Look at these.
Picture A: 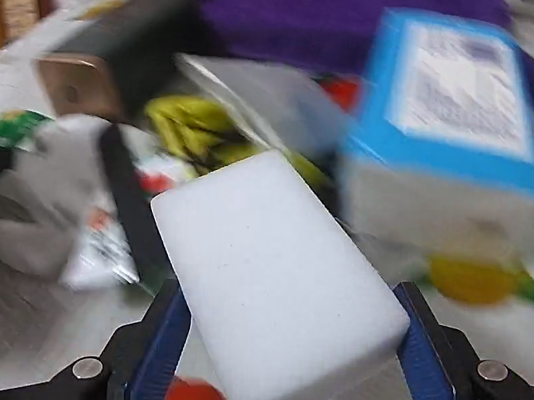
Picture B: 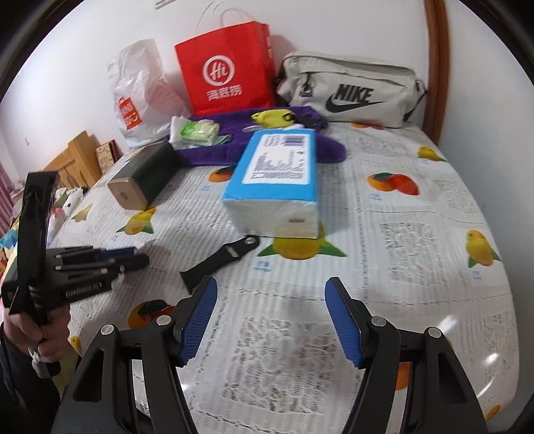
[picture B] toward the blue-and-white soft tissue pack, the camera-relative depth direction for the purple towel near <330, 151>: closer
